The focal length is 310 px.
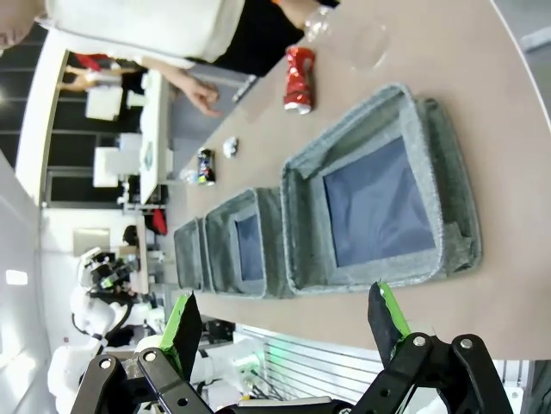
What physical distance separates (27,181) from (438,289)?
6369 mm

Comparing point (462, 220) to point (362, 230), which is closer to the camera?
point (462, 220)

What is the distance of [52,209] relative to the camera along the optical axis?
16.532 ft

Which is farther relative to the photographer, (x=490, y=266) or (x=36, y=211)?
(x=36, y=211)

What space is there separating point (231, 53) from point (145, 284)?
2.06 m

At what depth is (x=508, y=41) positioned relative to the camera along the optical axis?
0.25m

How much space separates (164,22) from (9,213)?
4079mm

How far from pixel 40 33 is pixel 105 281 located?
7019 millimetres

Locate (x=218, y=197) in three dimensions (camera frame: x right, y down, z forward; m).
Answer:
(-0.174, -0.054, 0.966)

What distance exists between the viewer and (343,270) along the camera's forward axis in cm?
49.0

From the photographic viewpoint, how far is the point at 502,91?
27.0 cm

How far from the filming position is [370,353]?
0.62 m

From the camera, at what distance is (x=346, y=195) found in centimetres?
48.9

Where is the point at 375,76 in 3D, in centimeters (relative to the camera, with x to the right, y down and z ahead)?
(15.6, -21.2, 43.6)

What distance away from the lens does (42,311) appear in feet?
14.21

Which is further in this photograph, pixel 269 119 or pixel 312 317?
pixel 269 119

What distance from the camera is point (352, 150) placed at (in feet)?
1.52

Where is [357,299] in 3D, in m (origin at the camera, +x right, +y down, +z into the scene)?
(0.132, 0.134, 0.474)

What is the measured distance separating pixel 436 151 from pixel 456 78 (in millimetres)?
100

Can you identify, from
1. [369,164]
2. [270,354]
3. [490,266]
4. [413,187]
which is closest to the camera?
[490,266]

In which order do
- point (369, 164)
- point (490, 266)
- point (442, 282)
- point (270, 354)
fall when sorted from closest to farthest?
point (490, 266)
point (442, 282)
point (369, 164)
point (270, 354)

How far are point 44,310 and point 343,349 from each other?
5988 millimetres

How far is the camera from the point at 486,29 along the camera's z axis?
271 millimetres
